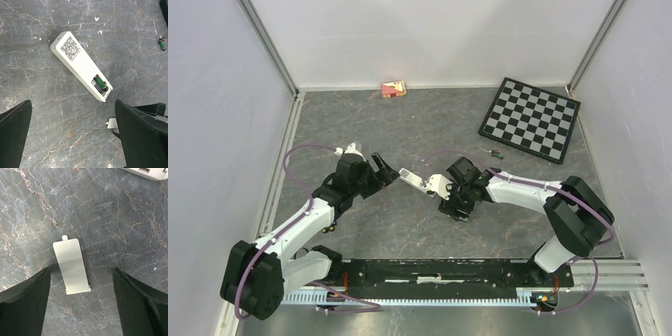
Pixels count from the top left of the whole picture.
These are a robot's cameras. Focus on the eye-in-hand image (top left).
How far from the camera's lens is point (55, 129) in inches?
9.92

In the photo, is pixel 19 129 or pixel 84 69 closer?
pixel 19 129

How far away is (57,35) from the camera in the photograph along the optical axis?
22.6 centimetres

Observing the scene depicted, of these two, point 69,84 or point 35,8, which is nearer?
point 35,8

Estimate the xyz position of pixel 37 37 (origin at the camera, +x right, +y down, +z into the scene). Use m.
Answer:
(-0.065, -0.064, 0.206)

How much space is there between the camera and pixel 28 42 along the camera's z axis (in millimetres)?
199

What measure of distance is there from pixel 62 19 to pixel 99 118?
209 millimetres

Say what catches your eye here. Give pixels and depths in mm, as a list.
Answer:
- white remote (81, 66): 241 mm

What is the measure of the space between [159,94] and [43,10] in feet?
1.468

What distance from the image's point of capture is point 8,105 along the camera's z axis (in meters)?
0.194

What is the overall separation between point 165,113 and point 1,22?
1.955ft

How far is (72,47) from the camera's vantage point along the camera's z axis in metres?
0.222

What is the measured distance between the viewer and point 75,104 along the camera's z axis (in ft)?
0.894

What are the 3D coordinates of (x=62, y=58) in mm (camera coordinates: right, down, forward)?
(-31, -38, 220)

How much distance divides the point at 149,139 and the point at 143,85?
369mm

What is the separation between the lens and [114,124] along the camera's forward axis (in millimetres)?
362

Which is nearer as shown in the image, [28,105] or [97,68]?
[28,105]

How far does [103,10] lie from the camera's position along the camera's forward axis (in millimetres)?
280
